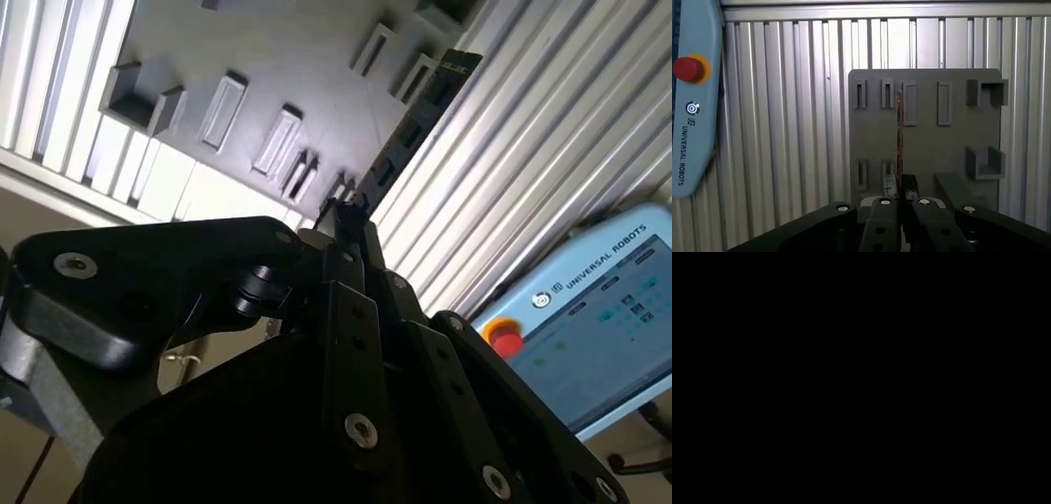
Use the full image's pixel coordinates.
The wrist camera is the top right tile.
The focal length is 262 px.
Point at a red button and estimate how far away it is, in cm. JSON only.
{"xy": [689, 69], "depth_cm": 30.4}
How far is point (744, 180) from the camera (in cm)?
36.7
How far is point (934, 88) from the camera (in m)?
0.350
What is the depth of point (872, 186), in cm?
36.3
